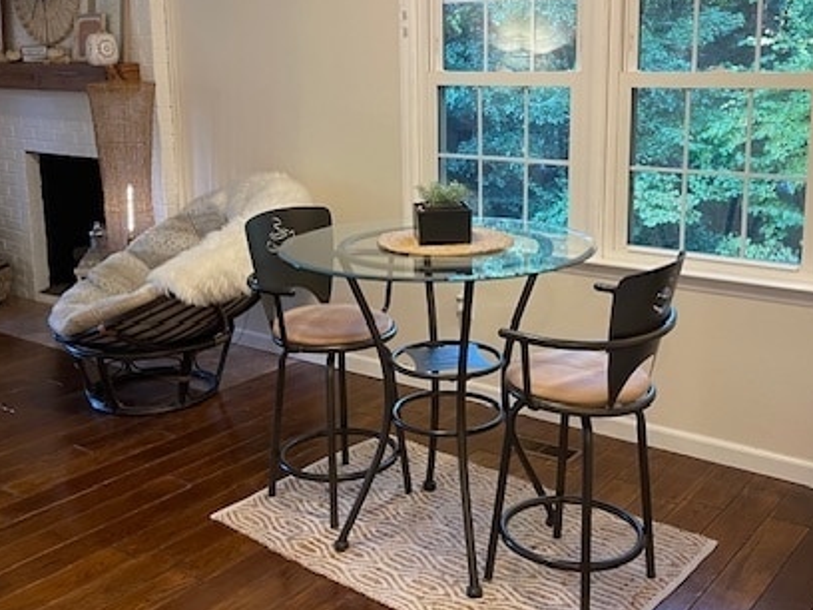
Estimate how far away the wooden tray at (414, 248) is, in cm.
276.6
